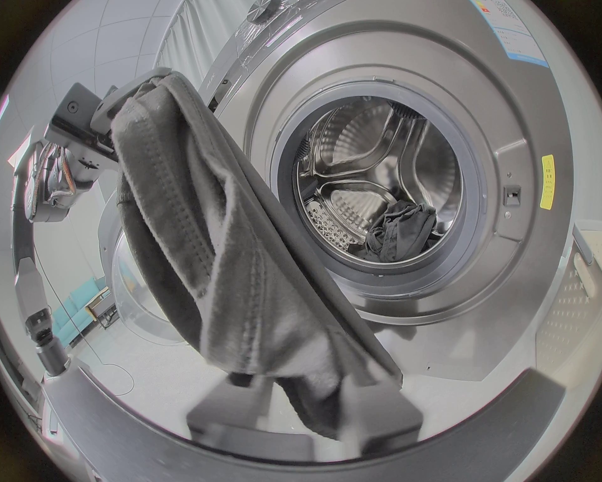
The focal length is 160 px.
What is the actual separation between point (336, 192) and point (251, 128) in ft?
1.25

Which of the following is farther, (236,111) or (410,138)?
(410,138)

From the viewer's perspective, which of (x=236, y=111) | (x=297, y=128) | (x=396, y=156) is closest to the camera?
(x=297, y=128)

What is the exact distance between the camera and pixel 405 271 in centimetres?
26.8

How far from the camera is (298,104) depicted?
181 mm

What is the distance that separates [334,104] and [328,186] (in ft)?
1.34

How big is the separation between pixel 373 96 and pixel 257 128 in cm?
19.5

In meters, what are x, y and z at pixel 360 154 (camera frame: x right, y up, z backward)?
(0.174, 0.255, -0.431)

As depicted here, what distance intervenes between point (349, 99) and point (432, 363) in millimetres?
515

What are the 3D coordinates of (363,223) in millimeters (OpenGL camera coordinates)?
(219, 61, -546)

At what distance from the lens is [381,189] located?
1.441ft

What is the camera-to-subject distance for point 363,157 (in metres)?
0.43

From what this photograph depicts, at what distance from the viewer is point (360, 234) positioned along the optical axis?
56.1 cm

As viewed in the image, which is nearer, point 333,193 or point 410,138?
point 410,138

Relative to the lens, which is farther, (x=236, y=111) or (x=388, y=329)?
(x=388, y=329)

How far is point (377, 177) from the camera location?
435 millimetres

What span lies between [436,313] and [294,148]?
14.24 inches

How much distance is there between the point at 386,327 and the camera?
28.5cm

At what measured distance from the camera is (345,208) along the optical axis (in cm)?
56.3

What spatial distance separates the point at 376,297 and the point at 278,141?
311 mm

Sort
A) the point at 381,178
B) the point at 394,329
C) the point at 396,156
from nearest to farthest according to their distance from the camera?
1. the point at 394,329
2. the point at 396,156
3. the point at 381,178

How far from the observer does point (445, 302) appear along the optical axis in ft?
0.62

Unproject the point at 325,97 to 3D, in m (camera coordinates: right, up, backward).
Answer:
(0.030, 0.173, -0.155)
